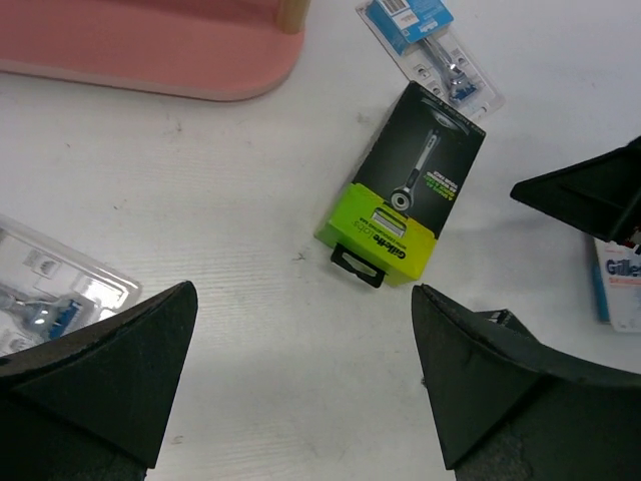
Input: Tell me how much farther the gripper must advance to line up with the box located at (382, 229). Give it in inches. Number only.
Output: 6.0
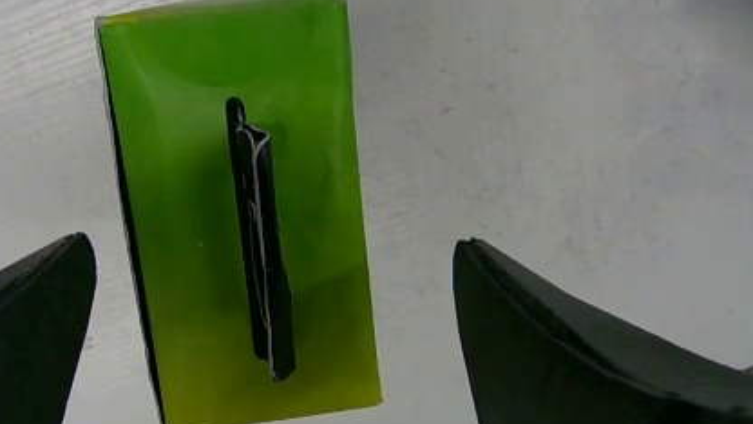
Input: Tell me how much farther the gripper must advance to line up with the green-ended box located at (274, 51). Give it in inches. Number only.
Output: 1.3
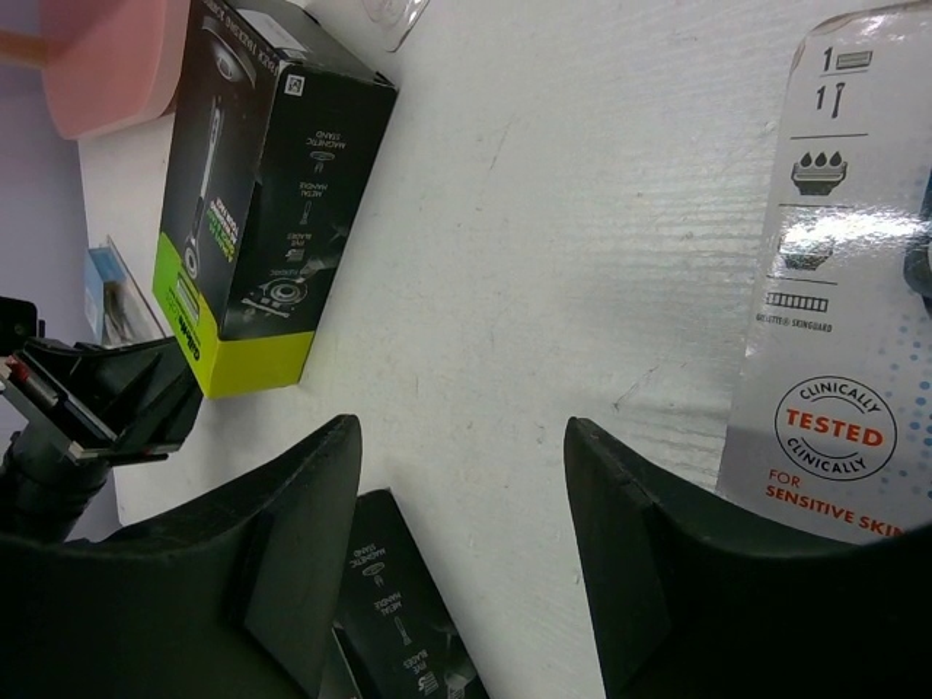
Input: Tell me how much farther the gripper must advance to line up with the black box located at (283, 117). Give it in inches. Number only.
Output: 5.2
